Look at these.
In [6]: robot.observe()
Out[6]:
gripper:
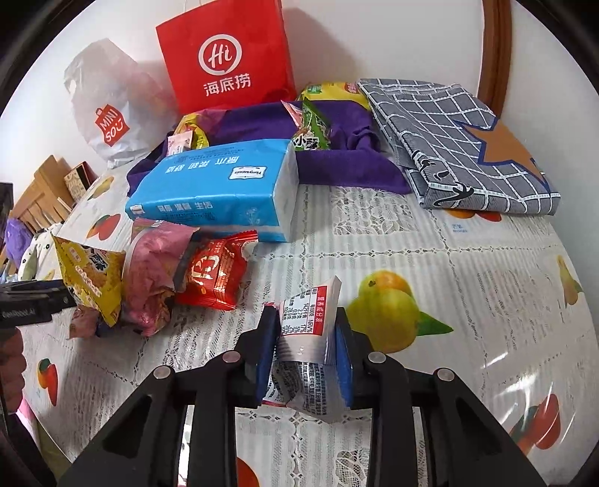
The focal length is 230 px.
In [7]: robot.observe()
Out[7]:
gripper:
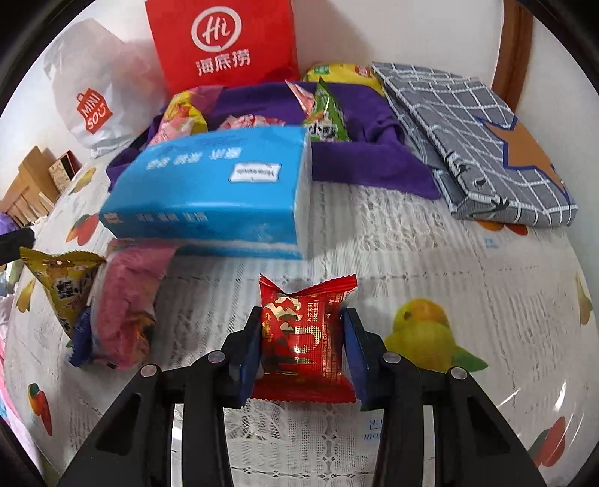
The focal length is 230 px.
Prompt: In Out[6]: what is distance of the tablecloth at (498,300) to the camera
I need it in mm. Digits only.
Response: 135

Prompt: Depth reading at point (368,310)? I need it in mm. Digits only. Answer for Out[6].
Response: 148

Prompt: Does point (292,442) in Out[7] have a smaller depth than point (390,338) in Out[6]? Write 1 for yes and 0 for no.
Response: 1

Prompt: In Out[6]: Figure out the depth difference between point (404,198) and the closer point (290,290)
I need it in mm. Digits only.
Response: 48

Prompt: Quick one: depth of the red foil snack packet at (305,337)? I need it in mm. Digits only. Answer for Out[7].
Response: 97

